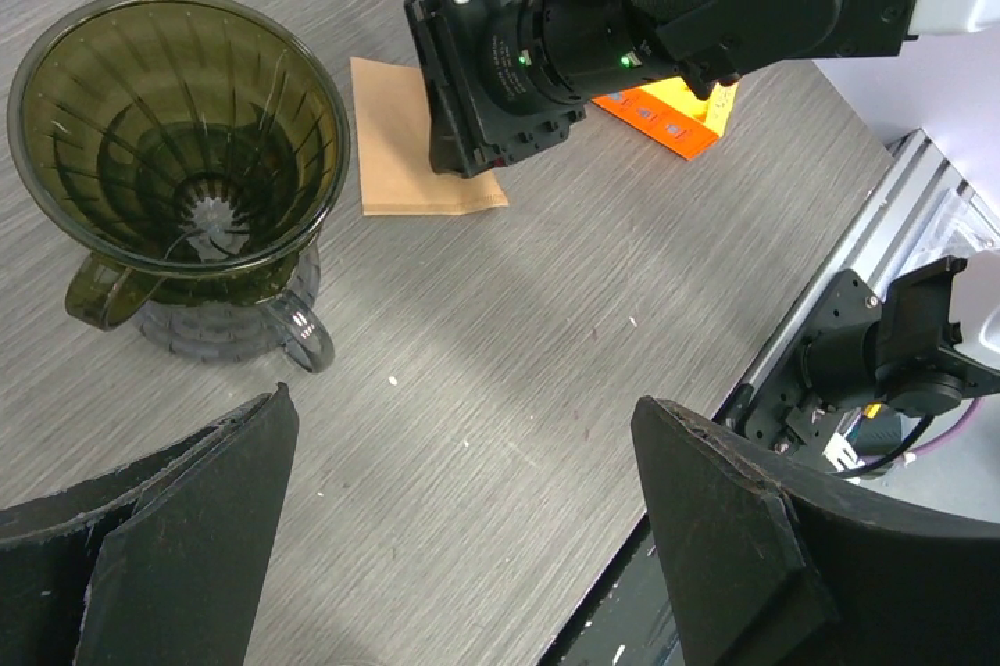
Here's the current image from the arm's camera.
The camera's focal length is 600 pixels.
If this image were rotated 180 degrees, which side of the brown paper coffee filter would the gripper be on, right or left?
Left
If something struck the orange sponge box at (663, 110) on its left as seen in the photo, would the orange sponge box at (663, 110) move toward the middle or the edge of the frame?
The edge
